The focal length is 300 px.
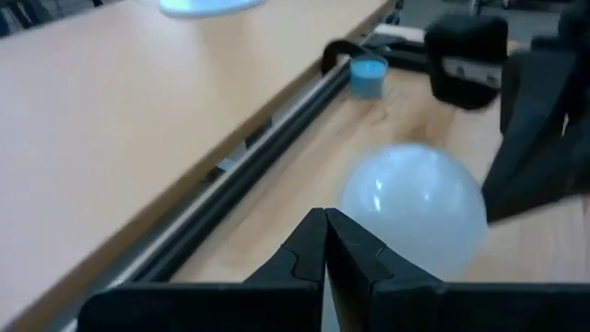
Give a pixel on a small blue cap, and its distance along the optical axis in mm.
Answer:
[370, 76], 406 mm

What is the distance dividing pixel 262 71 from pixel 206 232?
0.311 meters

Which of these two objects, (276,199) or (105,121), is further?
(105,121)

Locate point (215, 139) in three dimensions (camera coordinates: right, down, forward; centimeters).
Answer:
(-10.2, -3.6, 36.9)

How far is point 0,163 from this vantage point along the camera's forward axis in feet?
1.190

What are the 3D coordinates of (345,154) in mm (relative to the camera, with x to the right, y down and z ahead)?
(55, -16, 345)

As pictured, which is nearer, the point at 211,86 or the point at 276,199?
the point at 276,199

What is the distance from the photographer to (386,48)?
498mm

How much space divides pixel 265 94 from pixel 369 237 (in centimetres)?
38.7

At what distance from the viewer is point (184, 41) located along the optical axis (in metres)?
0.611

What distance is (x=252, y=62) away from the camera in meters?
0.521

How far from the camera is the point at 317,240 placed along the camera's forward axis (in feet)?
0.252

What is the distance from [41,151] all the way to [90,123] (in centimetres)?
6.8

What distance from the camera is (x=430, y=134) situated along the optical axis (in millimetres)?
361

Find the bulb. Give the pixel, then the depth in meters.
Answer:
(416, 207), 0.114 meters

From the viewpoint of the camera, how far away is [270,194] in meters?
0.308

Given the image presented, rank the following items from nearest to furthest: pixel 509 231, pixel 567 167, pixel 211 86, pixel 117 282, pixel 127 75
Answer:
pixel 567 167, pixel 117 282, pixel 509 231, pixel 211 86, pixel 127 75

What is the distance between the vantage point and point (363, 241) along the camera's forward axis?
0.251 ft

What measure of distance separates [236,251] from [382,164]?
180 mm
